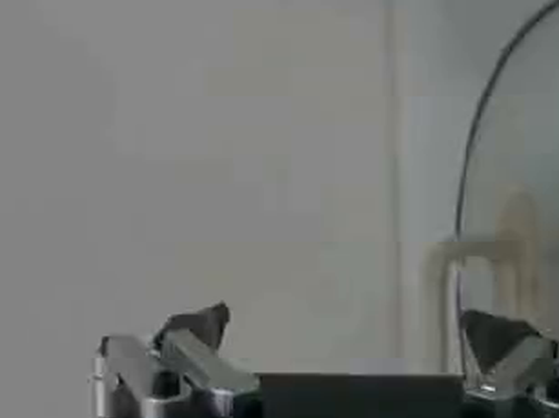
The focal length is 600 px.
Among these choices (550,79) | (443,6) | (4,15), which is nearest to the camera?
(550,79)

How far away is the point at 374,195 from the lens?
0.569 meters

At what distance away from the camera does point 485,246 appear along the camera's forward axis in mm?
361

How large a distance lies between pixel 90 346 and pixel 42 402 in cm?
6.6

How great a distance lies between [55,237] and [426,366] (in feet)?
1.146

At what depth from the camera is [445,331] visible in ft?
1.499

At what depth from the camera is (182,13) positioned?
0.545 m

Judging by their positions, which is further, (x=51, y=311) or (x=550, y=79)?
(x=51, y=311)

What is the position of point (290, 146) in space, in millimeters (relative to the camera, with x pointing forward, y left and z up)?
(561, -11, 59)

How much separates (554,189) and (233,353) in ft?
1.225

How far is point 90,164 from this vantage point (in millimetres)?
554

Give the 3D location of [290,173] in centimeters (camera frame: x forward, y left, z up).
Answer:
(56.4, -1.1, 3.4)

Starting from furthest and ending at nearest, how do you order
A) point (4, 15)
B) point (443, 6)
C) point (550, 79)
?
1. point (4, 15)
2. point (443, 6)
3. point (550, 79)

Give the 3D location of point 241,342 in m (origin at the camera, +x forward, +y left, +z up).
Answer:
(0.577, 0.035, -0.125)

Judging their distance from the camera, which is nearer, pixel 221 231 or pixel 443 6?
pixel 443 6

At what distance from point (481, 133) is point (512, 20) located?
2.88 inches

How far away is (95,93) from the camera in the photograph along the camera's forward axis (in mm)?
548

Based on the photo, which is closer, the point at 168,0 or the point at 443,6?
the point at 443,6

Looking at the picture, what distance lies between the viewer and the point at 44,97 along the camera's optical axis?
54.6cm

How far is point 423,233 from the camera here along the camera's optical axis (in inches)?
19.63

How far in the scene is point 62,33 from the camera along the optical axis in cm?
54.1

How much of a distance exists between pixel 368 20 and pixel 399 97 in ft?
0.263

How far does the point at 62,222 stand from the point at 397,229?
31.0 cm
